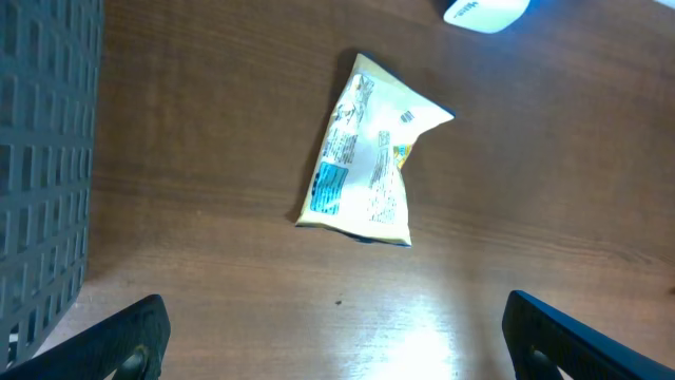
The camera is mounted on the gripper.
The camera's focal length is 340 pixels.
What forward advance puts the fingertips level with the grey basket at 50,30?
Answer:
~17.5 cm
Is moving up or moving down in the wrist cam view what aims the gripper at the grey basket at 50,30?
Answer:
up
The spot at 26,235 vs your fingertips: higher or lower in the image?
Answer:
higher
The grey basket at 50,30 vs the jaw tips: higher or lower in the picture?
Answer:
higher
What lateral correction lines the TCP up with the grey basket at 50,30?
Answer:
18.9 cm left
